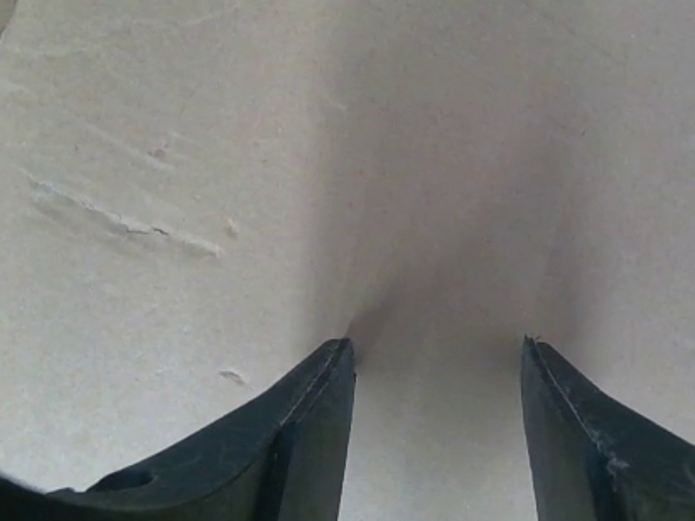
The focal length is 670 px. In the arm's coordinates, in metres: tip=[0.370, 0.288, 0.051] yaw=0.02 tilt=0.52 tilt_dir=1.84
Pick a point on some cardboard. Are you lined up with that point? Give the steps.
Cardboard: at (646, 115)
Going straight down, the gripper lands at: (437, 331)
Offset right in the image ≈ 0.046 m
Offset up in the image ≈ 0.048 m
Image right, in the arm's axes = (cos(yaw), sin(yaw)) = (cos(0.02), sin(0.02)) = (1.000, 0.020)
Image up, in the arm's axes = (-sin(yaw), cos(yaw)) = (-0.020, 1.000)
Move = offset right × image right + offset up × image up = 0.046 × (1.000, 0.020) + 0.048 × (-0.020, 1.000) = (0.045, 0.049) m
Goal = tip + move = (0.370, 0.288) + (0.045, 0.049) = (0.415, 0.337) m
Distance to move = √(0.045² + 0.049²) = 0.067 m
Lined up (within 0.02 m)? 0.067 ≥ 0.02, so no
